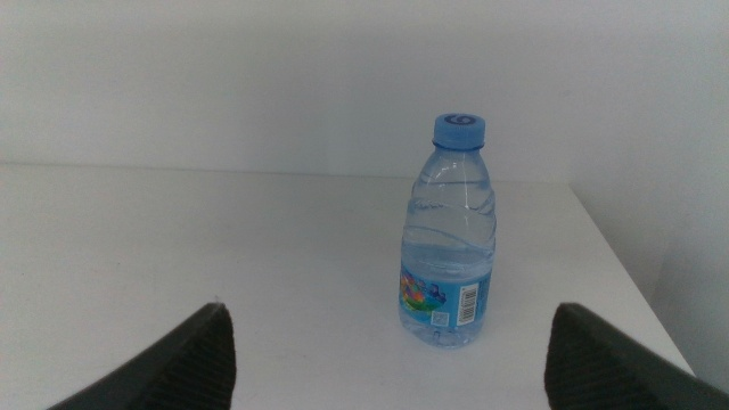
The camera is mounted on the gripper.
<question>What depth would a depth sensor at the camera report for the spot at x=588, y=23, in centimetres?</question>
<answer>55.1 cm</answer>
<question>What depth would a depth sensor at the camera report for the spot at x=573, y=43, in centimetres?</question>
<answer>56.2 cm</answer>
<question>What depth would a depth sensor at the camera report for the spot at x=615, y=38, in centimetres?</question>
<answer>55.6 cm</answer>
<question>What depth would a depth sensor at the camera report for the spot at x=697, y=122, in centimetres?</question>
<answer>59.0 cm</answer>
